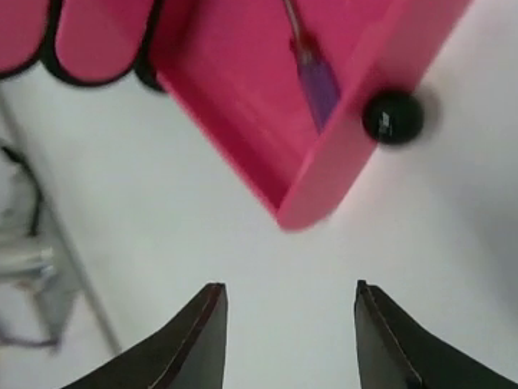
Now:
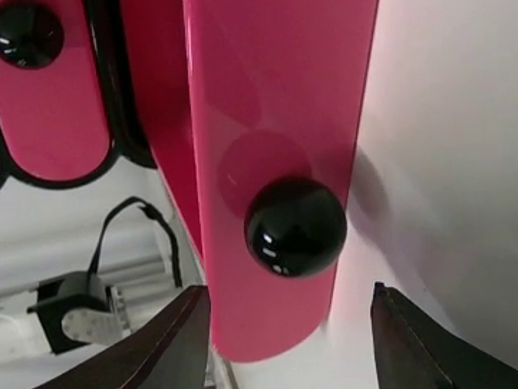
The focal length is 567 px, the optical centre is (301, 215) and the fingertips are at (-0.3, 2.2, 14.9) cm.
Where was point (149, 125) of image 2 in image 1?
[155, 53]
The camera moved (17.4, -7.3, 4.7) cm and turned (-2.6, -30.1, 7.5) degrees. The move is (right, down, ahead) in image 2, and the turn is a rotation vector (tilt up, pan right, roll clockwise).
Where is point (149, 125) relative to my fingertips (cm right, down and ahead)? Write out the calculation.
In image 1: (155, 53)
Lens distortion: small
Corrected for the turn = (155, 53) rotated by (2.6, 30.1, -7.5) degrees = (437, 26)
Disparity in x = 437 - 149 = 288 px
Pixels from centre = 437 - 301 = 136 px
Depth = (focal length · move right - pixels from centre · move ahead) / disparity = (567 · 17.4 - 136 · 4.7) / 288 = (9865.8 - 639.2) / 288 = 9226.6 / 288 = 32.0 cm
Right of the camera = (x - centre x) · depth / focal length = (149 - 301) · 32.0 / 567 = -8.6 cm
Down from the camera = (y - centre y) · depth / focal length = (125 - 215) · 32.0 / 567 = -5.1 cm
Offset = (right, down, depth) - fingertips = (-8.6, -5.1, 32.0) - (-0.3, 2.2, 14.9) = (-8.3, -7.3, 17.1) cm
Between the fingers? no
